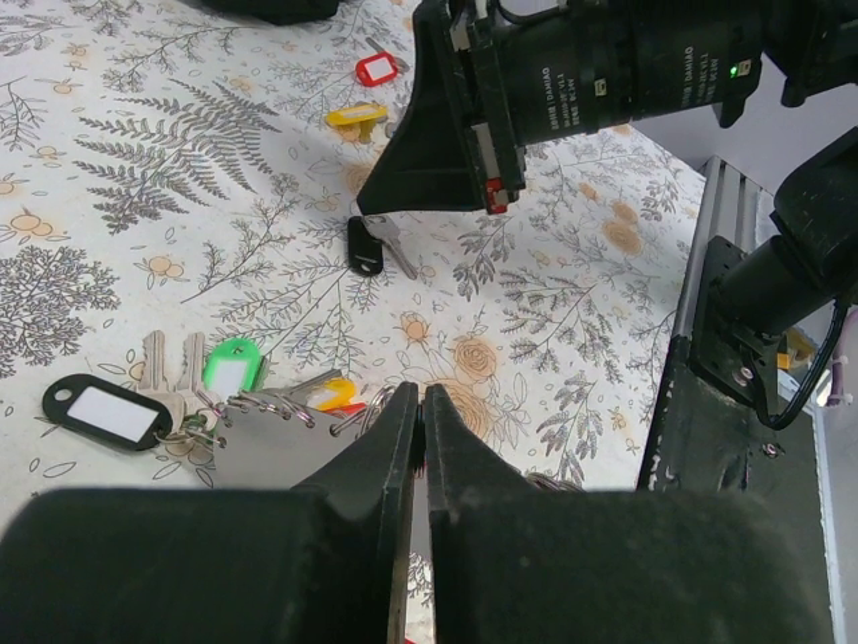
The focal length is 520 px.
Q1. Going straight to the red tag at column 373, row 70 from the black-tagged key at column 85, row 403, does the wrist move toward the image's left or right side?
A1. Right

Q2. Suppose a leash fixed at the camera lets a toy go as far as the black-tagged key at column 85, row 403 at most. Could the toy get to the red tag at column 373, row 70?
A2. No

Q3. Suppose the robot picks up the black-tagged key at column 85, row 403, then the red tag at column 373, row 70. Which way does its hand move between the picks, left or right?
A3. Right

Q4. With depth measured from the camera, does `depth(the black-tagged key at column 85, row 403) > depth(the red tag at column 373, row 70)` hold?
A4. No

